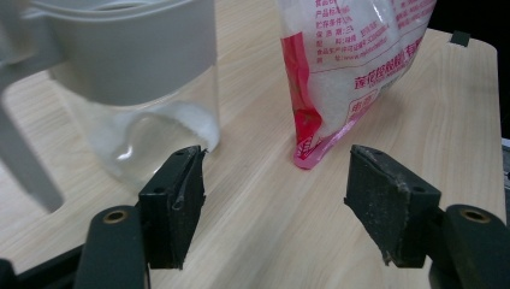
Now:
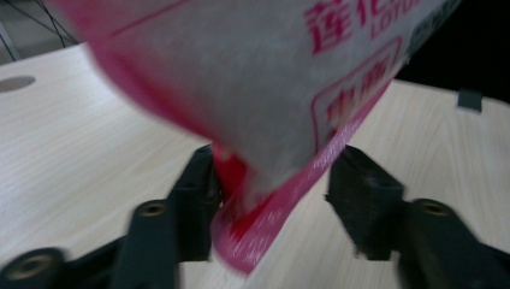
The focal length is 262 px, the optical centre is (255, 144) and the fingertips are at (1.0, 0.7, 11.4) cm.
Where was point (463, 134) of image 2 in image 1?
[450, 59]
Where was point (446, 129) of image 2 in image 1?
[438, 54]
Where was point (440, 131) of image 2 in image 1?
[434, 56]
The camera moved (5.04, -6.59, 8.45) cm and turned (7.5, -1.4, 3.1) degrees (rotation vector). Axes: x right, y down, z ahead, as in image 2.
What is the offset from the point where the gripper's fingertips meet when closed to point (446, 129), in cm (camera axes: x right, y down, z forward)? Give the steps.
Match in image 1: (438, 54)
Lens distortion: small
With the camera's turn undone = (438, 54) rotated by (-7.5, 1.4, -3.1) degrees = (436, 80)
Parallax in y = 80 - 129 = -49 px
Pixels from centre = 80 - 144 = -64 px
Depth = (focal length * move down - pixels from centre * move ahead) / parallax = (262 * (-6.59) - (-64) * 8.45) / (-49) = (-1726.58 - (-540.8)) / (-49) = -1185.78 / (-49) = 24.2 cm
Right of the camera ~ 17.9 cm
Down from the camera ~ -1.5 cm
From the fingertips = (right, down, depth) - fingertips = (17.9, -1.5, 24.2) - (1.0, 0.7, 11.4) = (16.9, -2.2, 12.8) cm
Between the fingers? no
